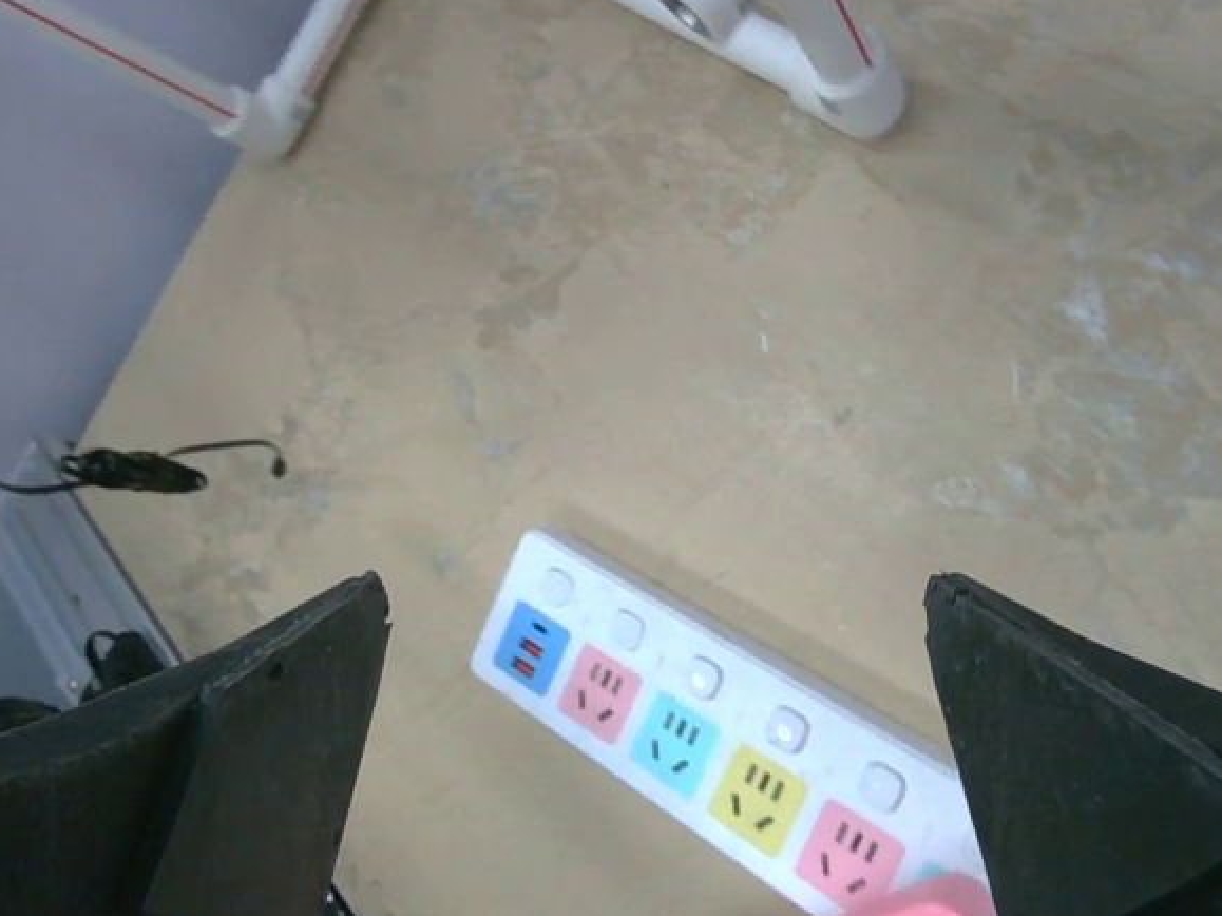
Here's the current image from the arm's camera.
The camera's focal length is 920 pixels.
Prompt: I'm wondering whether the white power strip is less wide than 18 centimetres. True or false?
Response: true

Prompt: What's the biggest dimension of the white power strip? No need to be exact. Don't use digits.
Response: twenty-three centimetres

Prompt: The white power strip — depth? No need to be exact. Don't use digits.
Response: thirty-six centimetres

